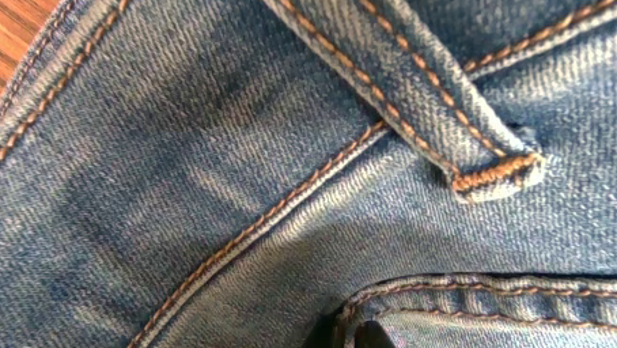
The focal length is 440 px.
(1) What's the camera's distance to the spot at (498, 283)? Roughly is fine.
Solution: Looks like 4 in.
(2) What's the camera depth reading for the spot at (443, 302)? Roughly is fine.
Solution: The camera is 4 in from the spot at (443, 302).
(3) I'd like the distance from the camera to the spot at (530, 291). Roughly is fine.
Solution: 4 in.
